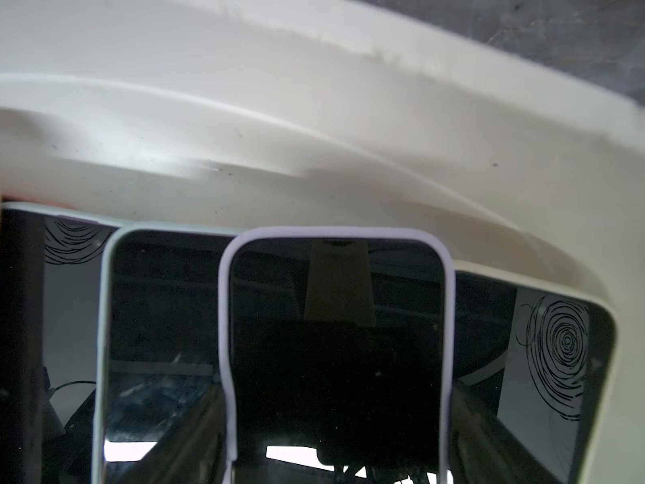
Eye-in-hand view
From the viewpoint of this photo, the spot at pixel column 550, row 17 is 0.13 metres away.
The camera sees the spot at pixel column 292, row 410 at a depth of 0.09 metres.
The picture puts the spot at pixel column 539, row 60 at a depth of 0.13 metres.
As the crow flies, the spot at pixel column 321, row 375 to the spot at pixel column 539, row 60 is 0.17 metres.
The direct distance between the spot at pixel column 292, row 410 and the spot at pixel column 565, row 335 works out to 0.11 metres.
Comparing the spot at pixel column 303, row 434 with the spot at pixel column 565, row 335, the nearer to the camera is the spot at pixel column 303, row 434.
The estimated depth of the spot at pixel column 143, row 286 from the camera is 0.10 metres.
